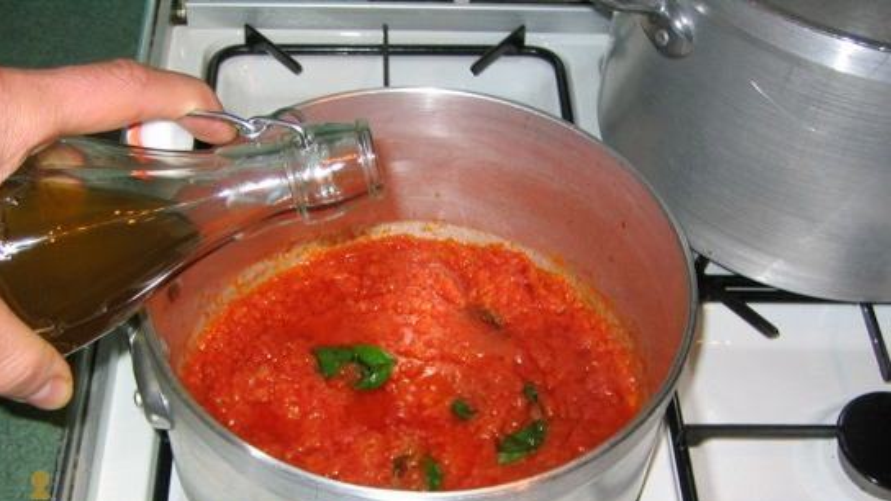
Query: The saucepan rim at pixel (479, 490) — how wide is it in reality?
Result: The saucepan rim at pixel (479, 490): about 19.7 centimeters.
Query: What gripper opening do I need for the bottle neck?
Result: Close to 3.5 centimeters.
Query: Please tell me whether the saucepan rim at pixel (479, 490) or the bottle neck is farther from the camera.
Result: The bottle neck sits farther back.
